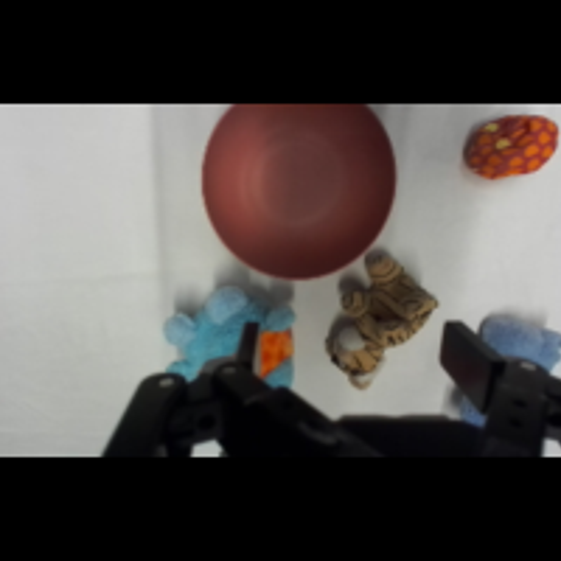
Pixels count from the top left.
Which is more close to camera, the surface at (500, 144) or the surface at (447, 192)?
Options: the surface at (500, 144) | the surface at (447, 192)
the surface at (500, 144)

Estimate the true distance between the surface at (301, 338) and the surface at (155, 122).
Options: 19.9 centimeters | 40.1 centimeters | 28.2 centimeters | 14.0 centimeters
28.2 centimeters

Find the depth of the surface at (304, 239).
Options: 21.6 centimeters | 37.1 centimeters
37.1 centimeters

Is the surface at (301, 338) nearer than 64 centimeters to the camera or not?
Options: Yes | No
Yes

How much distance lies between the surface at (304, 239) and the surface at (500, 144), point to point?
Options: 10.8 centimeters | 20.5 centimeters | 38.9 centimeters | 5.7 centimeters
20.5 centimeters

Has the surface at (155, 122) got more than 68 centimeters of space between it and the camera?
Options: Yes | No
No

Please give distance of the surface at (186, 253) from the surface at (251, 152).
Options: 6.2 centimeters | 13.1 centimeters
13.1 centimeters

